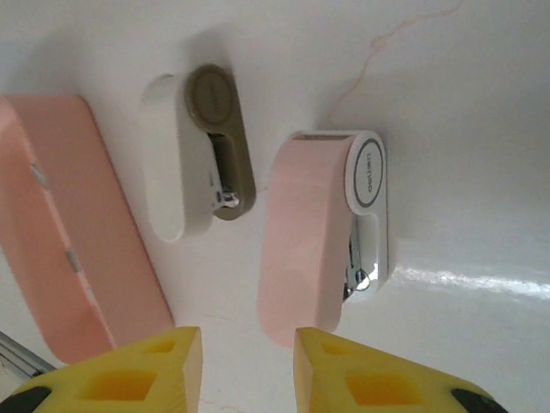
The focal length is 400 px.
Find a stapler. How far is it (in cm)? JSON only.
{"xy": [198, 177], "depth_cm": 14.8}
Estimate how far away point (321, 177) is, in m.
0.112
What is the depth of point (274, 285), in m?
0.119
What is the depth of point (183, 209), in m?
0.144
